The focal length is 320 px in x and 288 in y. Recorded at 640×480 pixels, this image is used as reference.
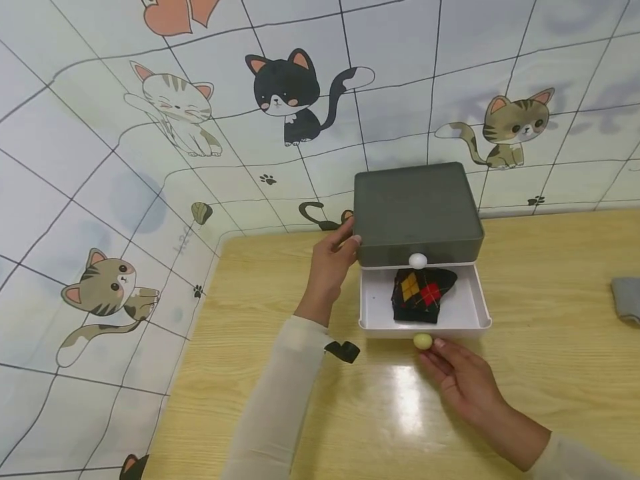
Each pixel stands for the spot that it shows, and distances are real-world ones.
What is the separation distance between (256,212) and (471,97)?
51.1 centimetres

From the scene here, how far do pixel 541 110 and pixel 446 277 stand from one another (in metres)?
0.35

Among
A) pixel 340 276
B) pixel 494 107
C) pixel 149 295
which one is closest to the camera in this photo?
pixel 340 276

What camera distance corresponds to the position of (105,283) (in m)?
0.51

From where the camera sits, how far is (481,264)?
643mm

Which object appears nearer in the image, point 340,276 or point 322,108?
point 340,276

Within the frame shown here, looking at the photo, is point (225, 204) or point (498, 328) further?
point (225, 204)

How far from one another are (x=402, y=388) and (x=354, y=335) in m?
0.13

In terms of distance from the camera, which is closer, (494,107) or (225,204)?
(494,107)

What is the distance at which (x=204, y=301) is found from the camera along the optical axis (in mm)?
752

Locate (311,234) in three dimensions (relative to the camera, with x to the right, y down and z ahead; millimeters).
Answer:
(-23, -17, 847)

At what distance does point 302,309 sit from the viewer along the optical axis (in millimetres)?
463

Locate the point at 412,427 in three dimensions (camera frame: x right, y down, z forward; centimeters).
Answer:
(14.9, 33.7, 50.5)

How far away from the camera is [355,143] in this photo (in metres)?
0.59

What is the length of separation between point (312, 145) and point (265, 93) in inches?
4.89

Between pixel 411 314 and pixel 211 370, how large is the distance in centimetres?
41.7

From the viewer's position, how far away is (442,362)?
0.50 metres

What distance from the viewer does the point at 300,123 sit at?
54.8 cm

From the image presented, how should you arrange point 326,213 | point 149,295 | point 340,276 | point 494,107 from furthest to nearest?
point 326,213
point 149,295
point 494,107
point 340,276

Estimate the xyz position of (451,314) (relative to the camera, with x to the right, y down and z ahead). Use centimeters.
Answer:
(22.3, 13.9, 52.7)

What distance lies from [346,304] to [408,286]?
0.18 metres

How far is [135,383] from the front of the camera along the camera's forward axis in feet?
1.80

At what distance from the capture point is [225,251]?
83.4cm
